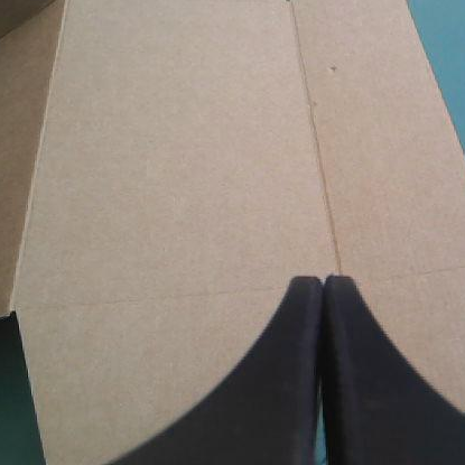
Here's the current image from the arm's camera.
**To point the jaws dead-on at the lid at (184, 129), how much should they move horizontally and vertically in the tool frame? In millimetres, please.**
It's 95 mm to the left and 39 mm down.

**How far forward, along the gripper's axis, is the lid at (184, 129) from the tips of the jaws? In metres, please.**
Roughly 0.275 m ahead of the tips.

